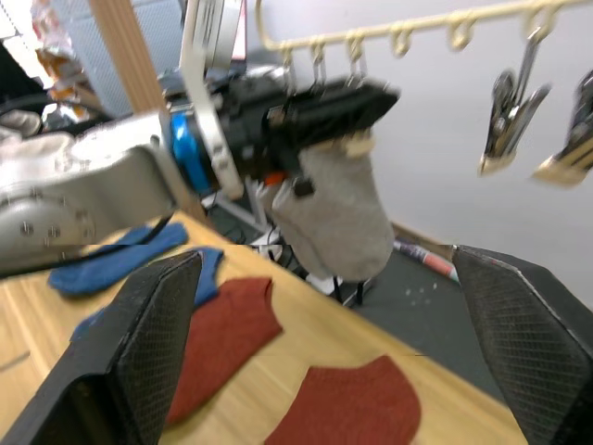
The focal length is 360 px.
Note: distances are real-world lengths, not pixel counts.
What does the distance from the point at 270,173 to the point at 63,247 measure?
4.96 inches

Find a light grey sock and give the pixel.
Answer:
(337, 209)

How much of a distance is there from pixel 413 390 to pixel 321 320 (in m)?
0.114

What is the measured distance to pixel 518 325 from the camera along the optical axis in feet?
0.245

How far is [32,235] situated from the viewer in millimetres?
183

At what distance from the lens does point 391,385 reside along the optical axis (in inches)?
12.63

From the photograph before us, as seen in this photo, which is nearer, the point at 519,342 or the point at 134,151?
the point at 519,342

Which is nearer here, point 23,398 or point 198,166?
point 198,166

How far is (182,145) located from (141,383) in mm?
165

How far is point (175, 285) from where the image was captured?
83mm

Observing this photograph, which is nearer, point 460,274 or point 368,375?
point 460,274

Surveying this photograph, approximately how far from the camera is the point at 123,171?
0.651 feet

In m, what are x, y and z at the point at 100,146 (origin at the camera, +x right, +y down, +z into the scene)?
(-0.112, -0.042, 0.204)

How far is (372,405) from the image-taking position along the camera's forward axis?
0.310 metres

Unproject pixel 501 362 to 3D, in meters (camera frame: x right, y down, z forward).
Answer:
(0.046, 0.032, 0.081)

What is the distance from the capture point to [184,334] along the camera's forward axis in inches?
3.48

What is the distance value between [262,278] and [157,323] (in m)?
0.371

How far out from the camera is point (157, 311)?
0.073 metres
